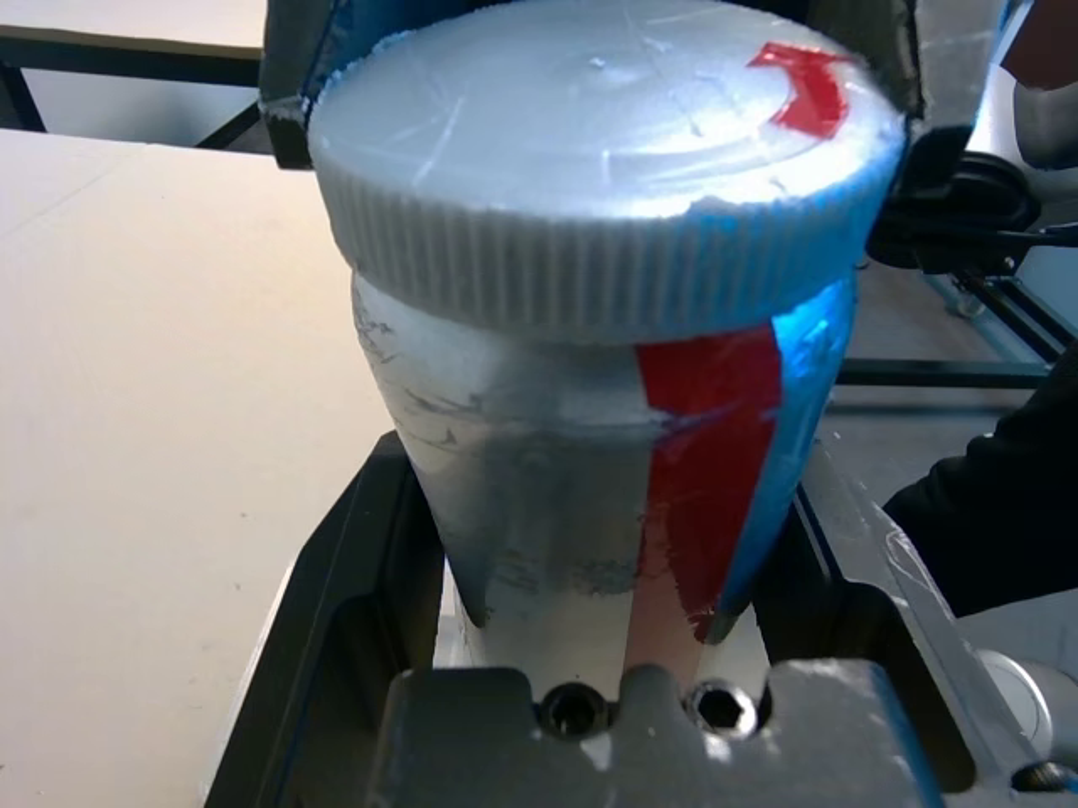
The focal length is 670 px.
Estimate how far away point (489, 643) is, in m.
0.10
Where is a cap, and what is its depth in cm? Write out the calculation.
Pixel: (600, 172)
Endpoints: (317, 171), (893, 171)
Size in the image = 893 − 317 = 576 px
True size ≈ 4.9 cm
Distance = focal length × true size / size in the image = 670 × 4.9 / 576 = 5.7 cm
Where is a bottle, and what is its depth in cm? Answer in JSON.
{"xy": [603, 206], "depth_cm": 5.0}
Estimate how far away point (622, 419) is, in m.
0.06
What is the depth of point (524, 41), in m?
0.07
